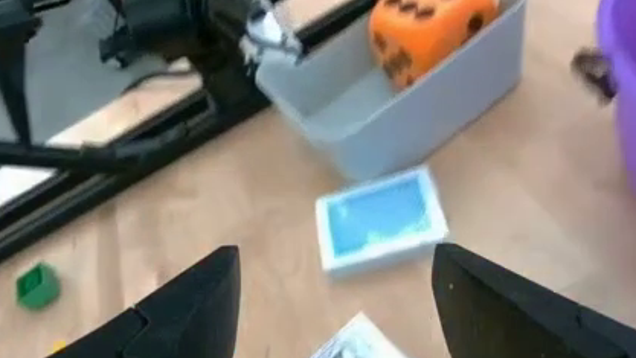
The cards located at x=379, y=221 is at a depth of 364 mm.
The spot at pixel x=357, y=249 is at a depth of 357 mm.
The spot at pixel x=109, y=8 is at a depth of 2447 mm.
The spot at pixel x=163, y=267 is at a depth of 435 mm.
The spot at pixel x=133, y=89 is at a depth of 644 mm.
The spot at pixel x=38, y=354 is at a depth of 424 mm.
